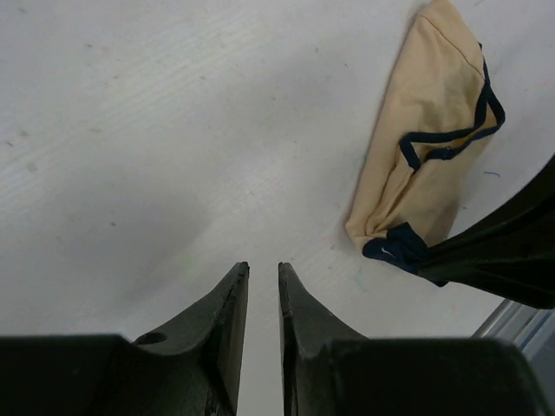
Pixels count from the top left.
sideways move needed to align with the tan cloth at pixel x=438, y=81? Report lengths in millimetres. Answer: right 125
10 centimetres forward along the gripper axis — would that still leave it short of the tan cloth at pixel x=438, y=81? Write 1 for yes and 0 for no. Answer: 1
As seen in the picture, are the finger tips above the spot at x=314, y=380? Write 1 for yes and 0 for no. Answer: 1
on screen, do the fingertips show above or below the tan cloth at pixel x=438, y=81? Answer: below
